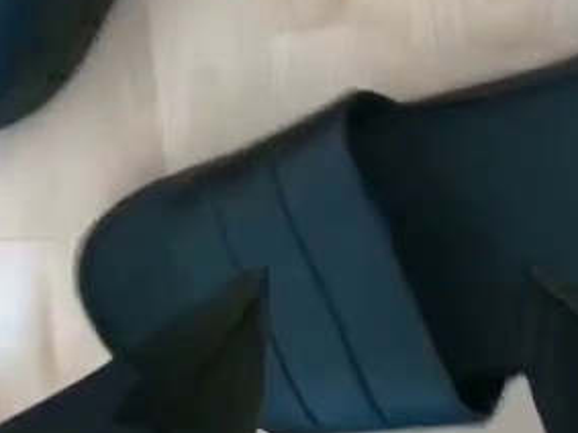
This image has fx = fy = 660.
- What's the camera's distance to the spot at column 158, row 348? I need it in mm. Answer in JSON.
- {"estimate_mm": 75}
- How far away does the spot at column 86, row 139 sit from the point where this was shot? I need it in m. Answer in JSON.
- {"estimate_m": 0.262}
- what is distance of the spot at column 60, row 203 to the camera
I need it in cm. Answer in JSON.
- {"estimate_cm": 27.2}
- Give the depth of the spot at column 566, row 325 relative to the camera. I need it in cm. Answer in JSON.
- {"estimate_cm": 8.5}
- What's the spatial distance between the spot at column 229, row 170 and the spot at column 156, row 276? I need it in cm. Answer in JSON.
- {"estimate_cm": 4.4}
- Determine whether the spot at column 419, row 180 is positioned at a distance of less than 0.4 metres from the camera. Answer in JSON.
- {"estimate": true}
